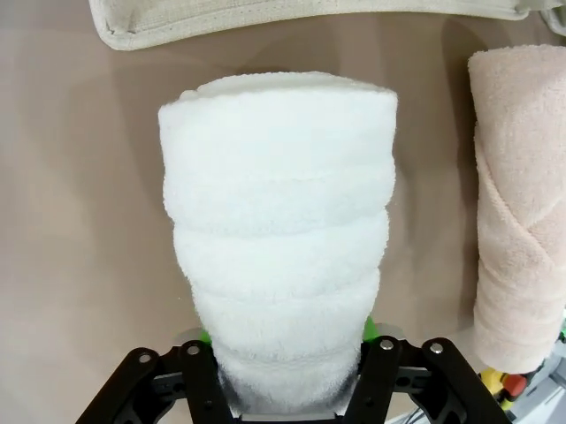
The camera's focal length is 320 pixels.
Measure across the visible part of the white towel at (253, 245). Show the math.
Actual size ~ 6.1 cm
Endpoints: (174, 246), (385, 244)
Size in pixels = sqrt((385 - 174)**2 + (246 - 244)**2) = 211 px
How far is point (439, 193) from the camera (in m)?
0.18
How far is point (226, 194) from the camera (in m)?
0.07
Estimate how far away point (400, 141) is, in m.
0.17
